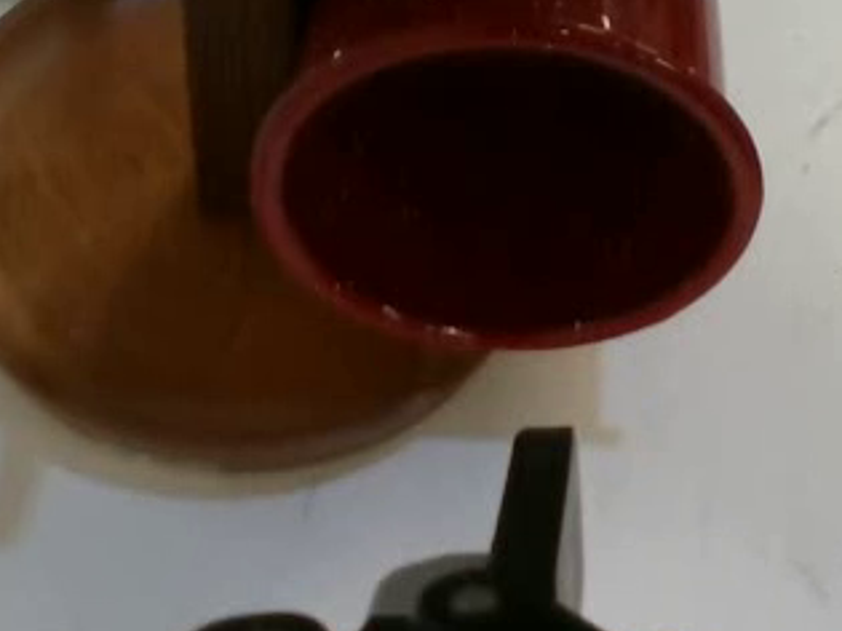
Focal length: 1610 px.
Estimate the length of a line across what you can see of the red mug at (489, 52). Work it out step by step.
True size ≈ 7.9 cm
Edge pixels: (309, 23), (718, 89)
Size in pixels = √((718 − 309)² + (89 − 23)²) = 414 px
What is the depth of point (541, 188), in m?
0.377
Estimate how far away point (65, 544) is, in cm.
35.2
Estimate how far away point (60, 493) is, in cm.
35.9
